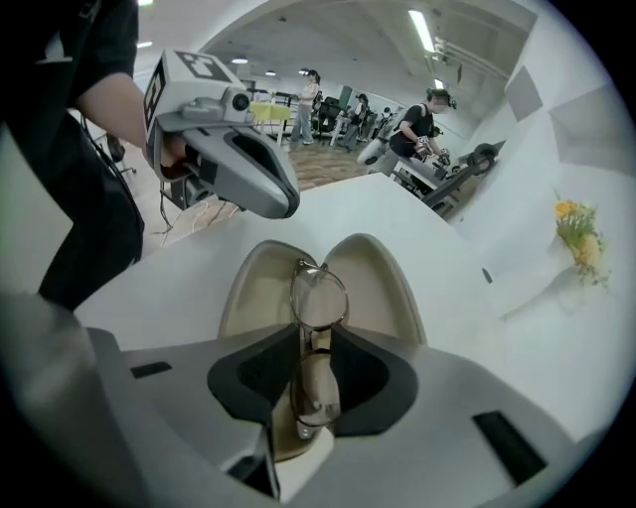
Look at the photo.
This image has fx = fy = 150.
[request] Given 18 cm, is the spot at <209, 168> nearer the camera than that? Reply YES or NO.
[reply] YES.
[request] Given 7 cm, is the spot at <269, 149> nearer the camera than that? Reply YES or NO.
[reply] NO.
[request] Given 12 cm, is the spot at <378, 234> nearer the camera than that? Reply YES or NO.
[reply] NO.
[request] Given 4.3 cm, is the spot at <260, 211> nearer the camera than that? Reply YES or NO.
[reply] NO.
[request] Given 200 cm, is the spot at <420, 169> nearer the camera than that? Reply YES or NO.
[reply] YES.
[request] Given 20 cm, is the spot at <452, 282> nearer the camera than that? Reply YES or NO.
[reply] NO.
